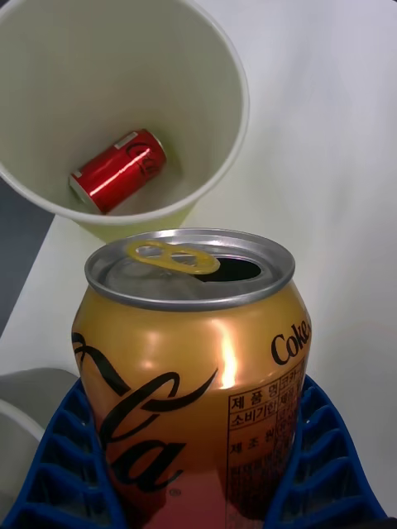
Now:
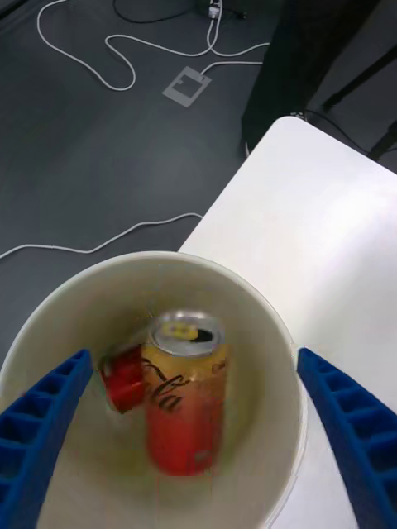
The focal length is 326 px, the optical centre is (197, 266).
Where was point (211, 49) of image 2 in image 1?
out of view
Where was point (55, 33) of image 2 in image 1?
out of view
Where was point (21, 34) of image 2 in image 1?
out of view
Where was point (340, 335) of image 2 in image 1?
[284, 127]
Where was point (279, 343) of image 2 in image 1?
[212, 40]
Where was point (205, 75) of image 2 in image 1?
out of view
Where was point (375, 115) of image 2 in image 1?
out of view
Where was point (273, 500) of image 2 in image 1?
[228, 153]
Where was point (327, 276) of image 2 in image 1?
[264, 76]
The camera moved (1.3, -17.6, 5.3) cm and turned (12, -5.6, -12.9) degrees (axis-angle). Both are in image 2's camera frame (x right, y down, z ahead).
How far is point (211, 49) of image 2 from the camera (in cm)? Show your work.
In image 1: out of view, so can't triangulate
Depth by eye ≈ 176.3 cm
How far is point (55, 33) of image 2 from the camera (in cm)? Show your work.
In image 1: out of view, so can't triangulate
Depth by eye ≈ 169.8 cm
